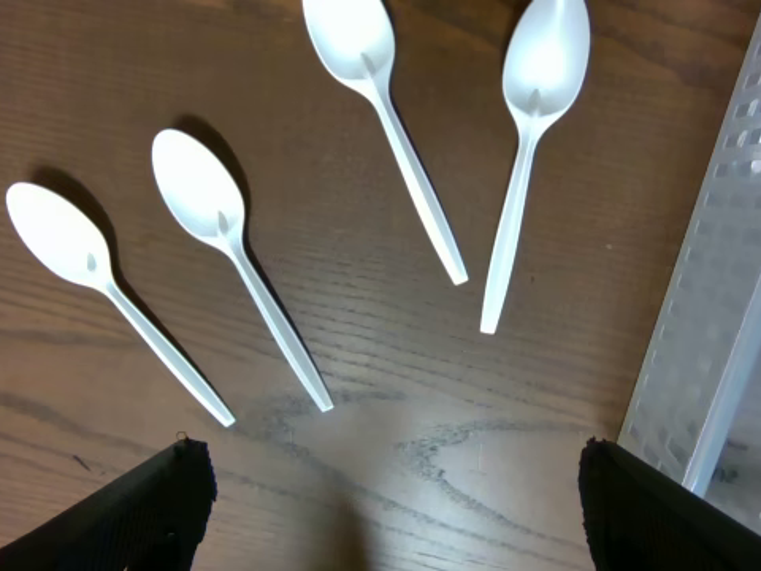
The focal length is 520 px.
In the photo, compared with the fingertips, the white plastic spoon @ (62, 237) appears higher.
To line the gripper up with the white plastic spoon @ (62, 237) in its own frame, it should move 17.2 centimetres left and 2.3 centimetres down.
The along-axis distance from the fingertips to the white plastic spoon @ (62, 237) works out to 18.3 centimetres.
